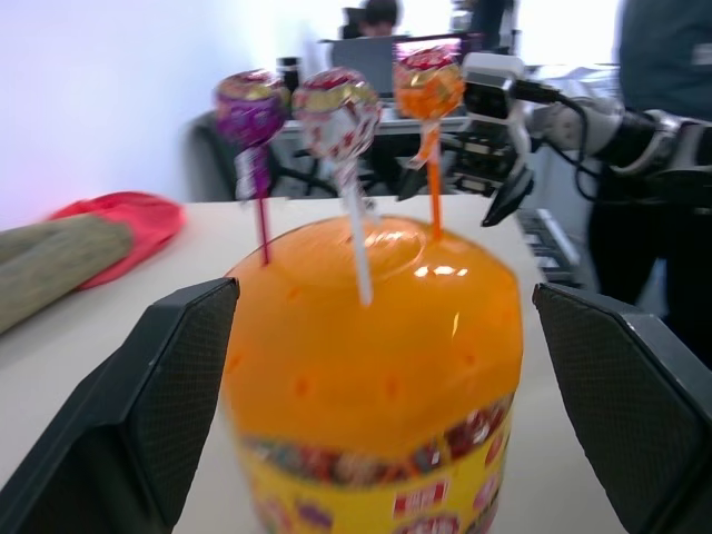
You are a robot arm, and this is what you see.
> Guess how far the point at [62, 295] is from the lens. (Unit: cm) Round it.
Approximately 56cm.
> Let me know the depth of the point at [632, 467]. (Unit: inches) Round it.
3in from the camera.
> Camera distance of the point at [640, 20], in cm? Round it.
Its depth is about 85cm.
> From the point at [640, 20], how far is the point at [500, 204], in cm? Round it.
About 78cm, straight-line.
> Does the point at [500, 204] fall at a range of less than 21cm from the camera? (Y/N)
N
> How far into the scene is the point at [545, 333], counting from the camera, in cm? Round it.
The depth is 10cm.
